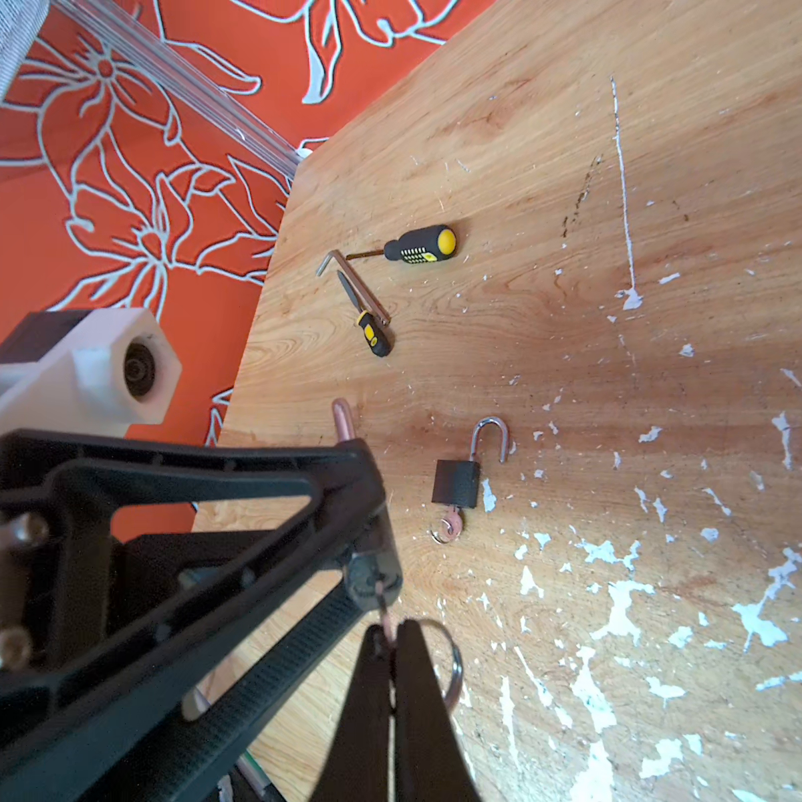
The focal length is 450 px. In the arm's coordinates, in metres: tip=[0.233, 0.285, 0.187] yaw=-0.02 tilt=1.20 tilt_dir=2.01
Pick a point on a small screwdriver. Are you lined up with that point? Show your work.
Small screwdriver: at (429, 243)
Going straight down, the gripper lands at: (687, 650)
Error right in the image ≈ -0.103 m
Error up in the image ≈ 0.286 m
Image right, in the arm's axes = (cos(yaw), sin(yaw)) = (cos(-0.02), sin(-0.02)) = (1.000, -0.020)
Image up, in the arm's axes = (-sin(yaw), cos(yaw)) = (0.020, 1.000)
Move = error right × image right + error up × image up = -0.103 × (1.000, -0.020) + 0.286 × (0.020, 1.000) = (-0.097, 0.288) m
Goal = tip + move = (0.233, 0.285) + (-0.097, 0.288) = (0.136, 0.573) m
Length of the move = √((-0.097)² + 0.288²) = 0.304 m
Lined up (within 0.02 m)? 0.304 ≥ 0.02, so no
